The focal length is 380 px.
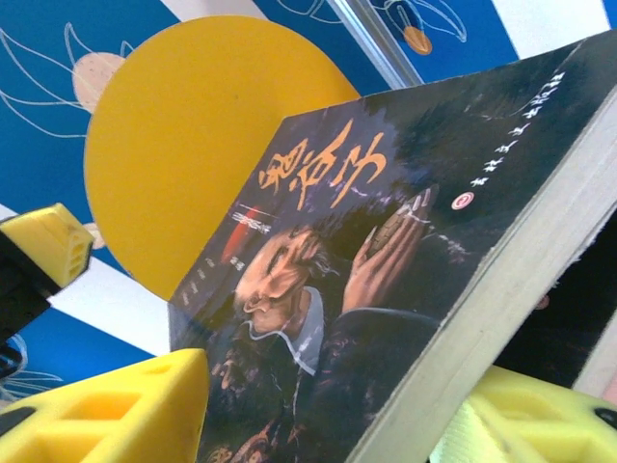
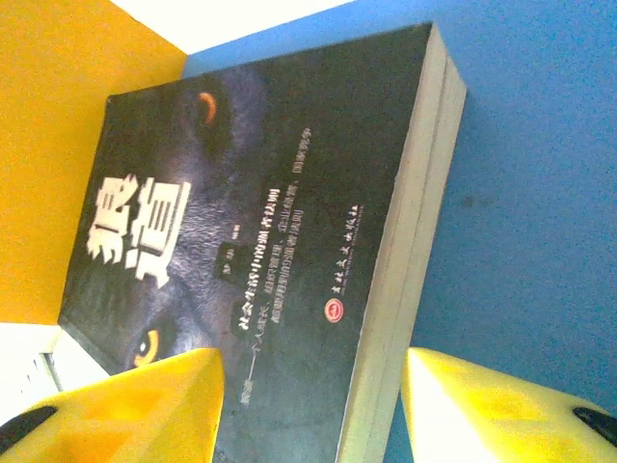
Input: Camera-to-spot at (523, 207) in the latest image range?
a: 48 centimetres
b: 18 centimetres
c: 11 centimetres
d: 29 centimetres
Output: c
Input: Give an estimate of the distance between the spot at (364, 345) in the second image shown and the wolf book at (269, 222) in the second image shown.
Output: 5 centimetres
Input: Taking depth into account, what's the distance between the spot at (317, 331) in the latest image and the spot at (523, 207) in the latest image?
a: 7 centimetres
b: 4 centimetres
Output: a
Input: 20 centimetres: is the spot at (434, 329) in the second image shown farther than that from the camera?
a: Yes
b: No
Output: b
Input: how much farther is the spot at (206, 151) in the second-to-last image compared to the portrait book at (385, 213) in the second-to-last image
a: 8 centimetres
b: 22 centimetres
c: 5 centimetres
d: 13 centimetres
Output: d
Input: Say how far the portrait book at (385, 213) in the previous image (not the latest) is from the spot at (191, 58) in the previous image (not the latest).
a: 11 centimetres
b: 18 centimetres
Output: b
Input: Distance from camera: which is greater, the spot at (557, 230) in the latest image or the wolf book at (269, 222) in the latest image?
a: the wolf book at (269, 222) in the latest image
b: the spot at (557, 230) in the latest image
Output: a
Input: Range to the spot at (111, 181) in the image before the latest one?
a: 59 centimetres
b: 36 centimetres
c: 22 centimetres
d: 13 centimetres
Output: c
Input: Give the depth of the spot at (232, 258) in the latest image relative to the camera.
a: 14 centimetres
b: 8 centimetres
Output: a
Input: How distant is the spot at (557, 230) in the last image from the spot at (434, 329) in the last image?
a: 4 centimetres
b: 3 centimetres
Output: a
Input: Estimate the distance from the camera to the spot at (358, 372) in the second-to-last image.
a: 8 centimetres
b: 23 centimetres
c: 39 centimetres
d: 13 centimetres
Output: a
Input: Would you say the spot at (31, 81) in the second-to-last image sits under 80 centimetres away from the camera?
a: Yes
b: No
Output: a
